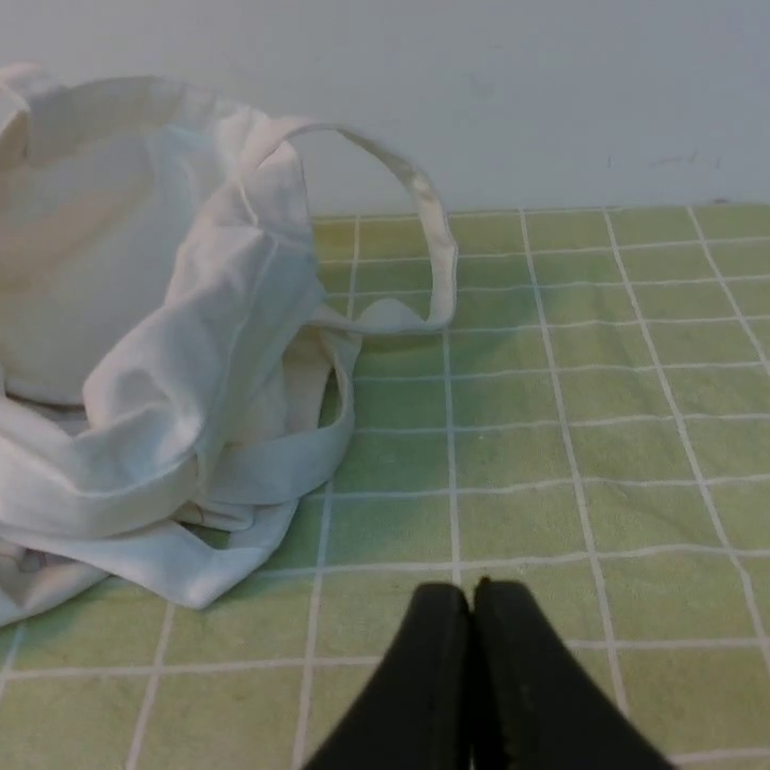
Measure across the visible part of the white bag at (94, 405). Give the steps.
True span ≈ 18.9 cm
Endpoints: (94, 82), (94, 581)
Span in the image = 581 − 82 = 499 px
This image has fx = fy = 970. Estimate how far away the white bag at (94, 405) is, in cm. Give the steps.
Depth = focal length × true span / span in the image = 970 × 18.9 / 499 = 36.7 cm
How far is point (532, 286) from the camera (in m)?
0.517
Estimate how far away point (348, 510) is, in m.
0.367
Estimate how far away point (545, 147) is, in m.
0.575
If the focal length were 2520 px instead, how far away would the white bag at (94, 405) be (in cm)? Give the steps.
Depth = focal length × true span / span in the image = 2520 × 18.9 / 499 = 95.4 cm
